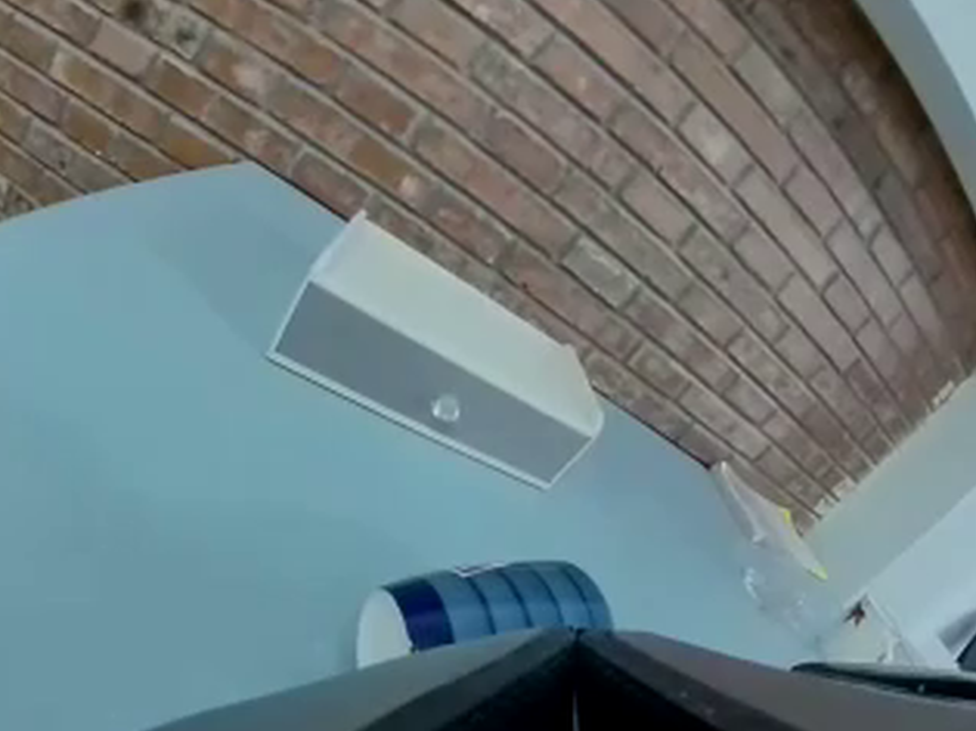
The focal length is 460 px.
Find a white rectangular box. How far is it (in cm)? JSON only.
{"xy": [379, 326], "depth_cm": 28.3}
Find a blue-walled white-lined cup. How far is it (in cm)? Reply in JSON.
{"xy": [441, 608], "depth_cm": 15.9}
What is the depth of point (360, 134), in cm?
49.4
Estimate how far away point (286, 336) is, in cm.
27.1
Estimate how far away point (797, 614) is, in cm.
55.0
